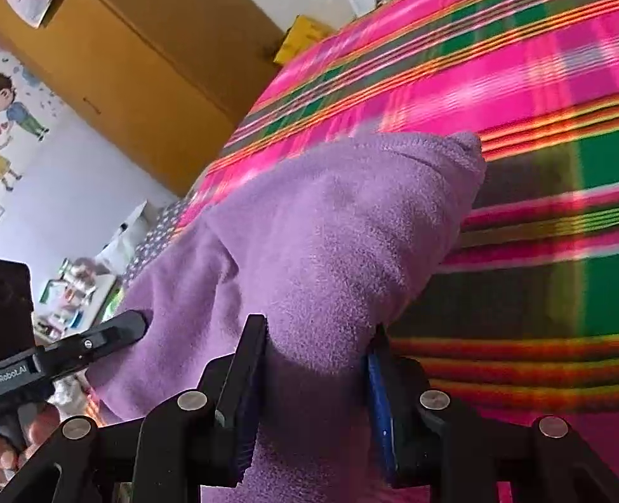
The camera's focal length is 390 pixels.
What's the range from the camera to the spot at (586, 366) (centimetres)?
12.0 cm

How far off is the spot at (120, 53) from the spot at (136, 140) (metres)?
0.413 m

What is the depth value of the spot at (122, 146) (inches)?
68.0 in

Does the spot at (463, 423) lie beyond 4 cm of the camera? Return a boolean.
true

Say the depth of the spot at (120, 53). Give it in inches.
45.0 in

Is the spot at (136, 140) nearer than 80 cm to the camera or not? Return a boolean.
false

